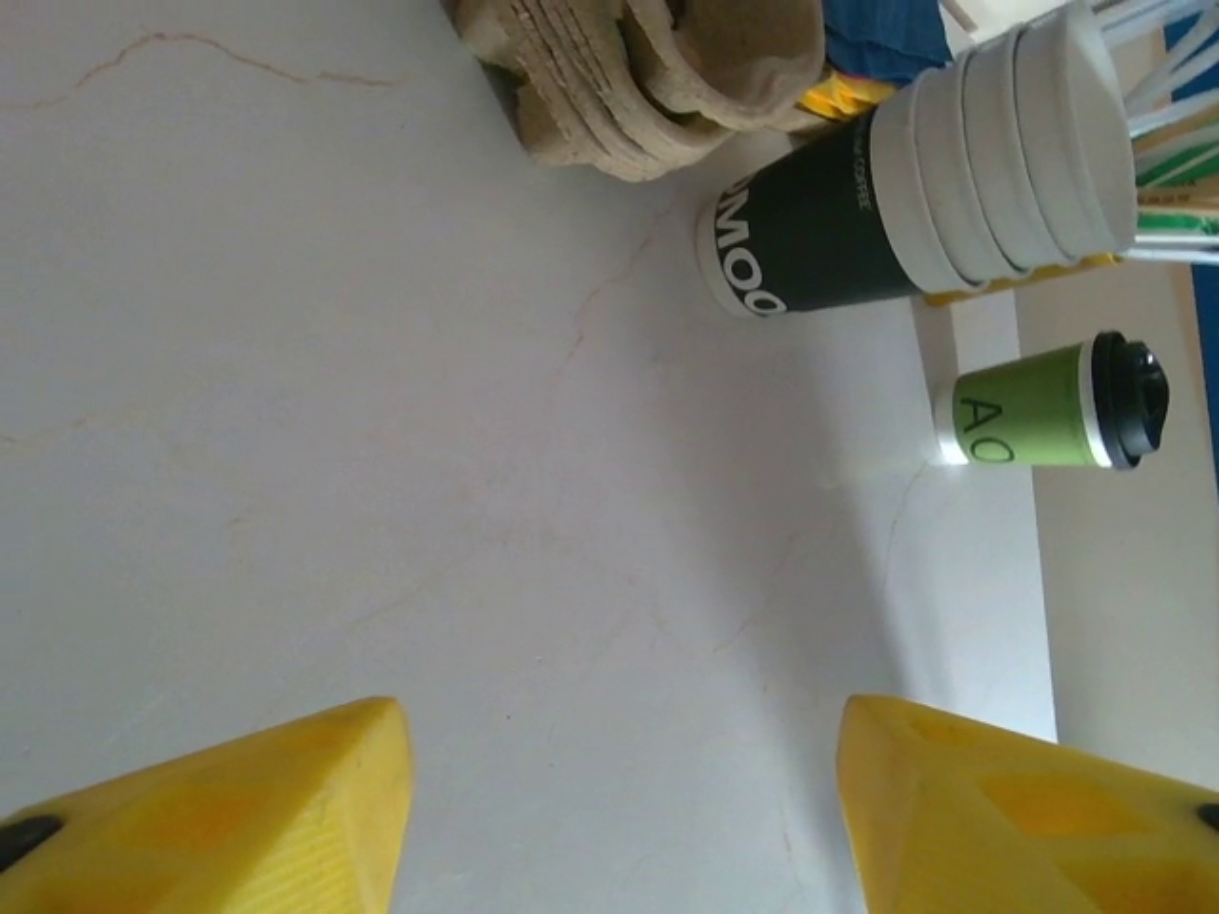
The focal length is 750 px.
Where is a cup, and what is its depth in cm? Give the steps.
Position in the image: (1086, 404)
Opposite edges: (1052, 353), (1052, 465)
Size in pixels = 465 - 353 = 112 px
Physical size: about 7.3 cm
Distance = focal length * physical size / size in pixels = 750 * 7.3 / 112 = 48.9 cm
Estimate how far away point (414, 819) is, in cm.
22.4
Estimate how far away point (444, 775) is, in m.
0.23
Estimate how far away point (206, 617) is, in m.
0.19
